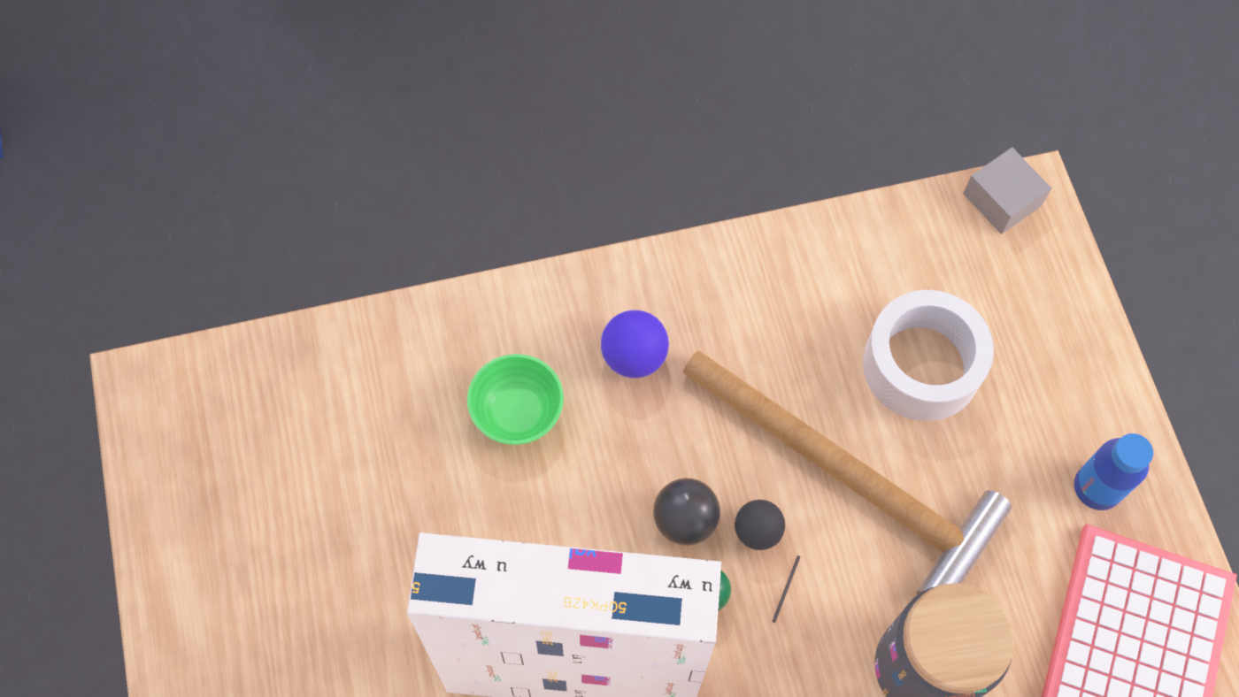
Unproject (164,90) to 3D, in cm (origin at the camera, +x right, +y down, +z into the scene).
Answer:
(-75.4, -42.7, 246.5)

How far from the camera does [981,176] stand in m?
1.38

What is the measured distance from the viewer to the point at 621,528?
1.28 metres

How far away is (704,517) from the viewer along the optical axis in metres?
1.23

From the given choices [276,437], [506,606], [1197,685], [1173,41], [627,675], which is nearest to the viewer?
[506,606]

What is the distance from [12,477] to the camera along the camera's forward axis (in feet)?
7.21

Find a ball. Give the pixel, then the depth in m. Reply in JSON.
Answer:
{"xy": [634, 343], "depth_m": 1.281}

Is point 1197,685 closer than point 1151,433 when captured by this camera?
Yes

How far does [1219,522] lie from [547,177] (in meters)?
1.16

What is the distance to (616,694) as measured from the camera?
1.16 metres

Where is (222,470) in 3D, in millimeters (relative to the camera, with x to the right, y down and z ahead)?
(-344, 106, 1291)

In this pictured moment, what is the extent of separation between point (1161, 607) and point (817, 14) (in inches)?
60.19

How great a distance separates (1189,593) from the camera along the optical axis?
48.94 inches

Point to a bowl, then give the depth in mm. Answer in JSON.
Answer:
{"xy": [515, 399], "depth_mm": 1317}

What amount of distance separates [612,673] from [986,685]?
0.28m

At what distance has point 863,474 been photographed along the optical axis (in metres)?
1.27

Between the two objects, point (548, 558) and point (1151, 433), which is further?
point (1151, 433)

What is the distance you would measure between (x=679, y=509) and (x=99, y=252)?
1445 millimetres

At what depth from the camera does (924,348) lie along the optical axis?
1346 millimetres
